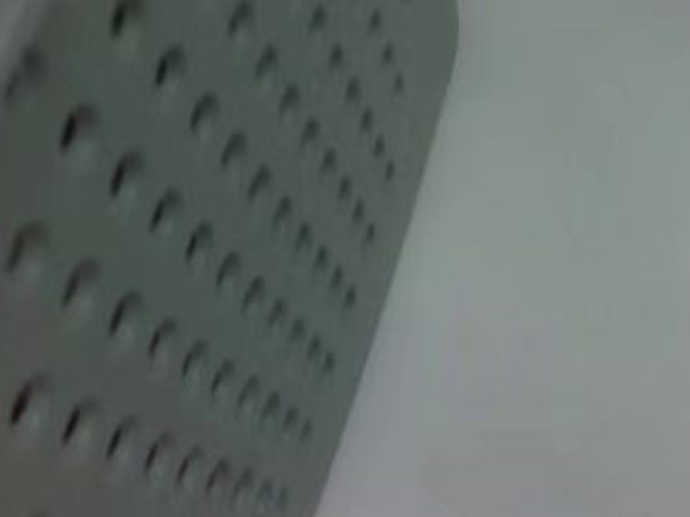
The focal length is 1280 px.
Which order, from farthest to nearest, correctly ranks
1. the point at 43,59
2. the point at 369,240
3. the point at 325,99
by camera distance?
the point at 369,240
the point at 325,99
the point at 43,59

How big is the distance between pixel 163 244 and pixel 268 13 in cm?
2.7

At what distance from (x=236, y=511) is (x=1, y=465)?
0.07 metres

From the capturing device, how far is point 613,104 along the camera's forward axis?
8.96 inches

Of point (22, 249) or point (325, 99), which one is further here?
point (325, 99)

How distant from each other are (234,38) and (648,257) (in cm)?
11.5

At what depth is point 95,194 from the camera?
107mm

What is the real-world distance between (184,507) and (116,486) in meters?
0.02

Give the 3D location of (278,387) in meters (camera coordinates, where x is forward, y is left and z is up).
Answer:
(0.174, 0.009, -0.017)

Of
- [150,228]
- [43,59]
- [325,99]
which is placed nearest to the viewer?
[43,59]

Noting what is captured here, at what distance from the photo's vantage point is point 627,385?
0.702 ft

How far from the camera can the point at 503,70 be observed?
233mm

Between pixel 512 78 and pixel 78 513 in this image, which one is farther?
pixel 512 78

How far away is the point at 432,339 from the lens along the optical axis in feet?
0.73

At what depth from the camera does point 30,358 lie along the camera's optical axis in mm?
106

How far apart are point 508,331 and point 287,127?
86mm

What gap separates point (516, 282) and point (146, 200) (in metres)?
0.12

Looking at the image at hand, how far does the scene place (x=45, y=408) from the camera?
11.1 centimetres

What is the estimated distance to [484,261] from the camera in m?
0.22

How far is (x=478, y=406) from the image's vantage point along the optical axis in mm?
218

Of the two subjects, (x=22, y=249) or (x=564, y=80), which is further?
(x=564, y=80)

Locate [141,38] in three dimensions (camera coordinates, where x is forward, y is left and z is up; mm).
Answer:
(107, 17, 18)

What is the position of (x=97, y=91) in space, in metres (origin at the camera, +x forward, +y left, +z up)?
(0.102, 0.020, 0.013)
